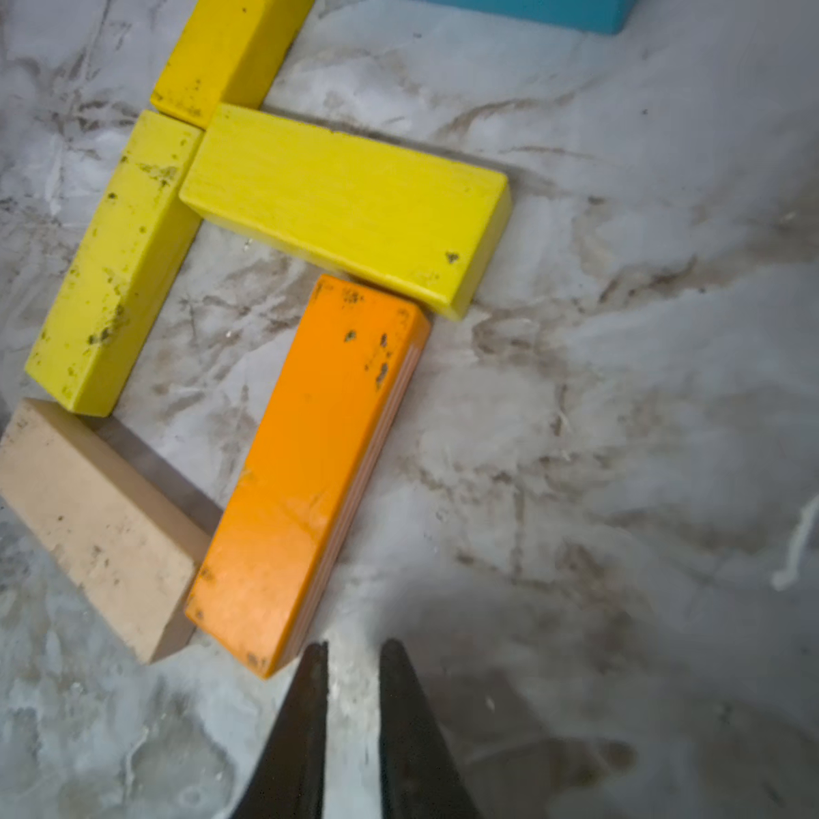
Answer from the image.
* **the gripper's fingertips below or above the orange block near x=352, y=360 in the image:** below
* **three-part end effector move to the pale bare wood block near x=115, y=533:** 6.7 centimeters to the left, 0.2 centimeters up, 3.5 centimeters forward
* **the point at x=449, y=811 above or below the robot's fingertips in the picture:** below
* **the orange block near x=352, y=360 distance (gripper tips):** 6.2 centimeters
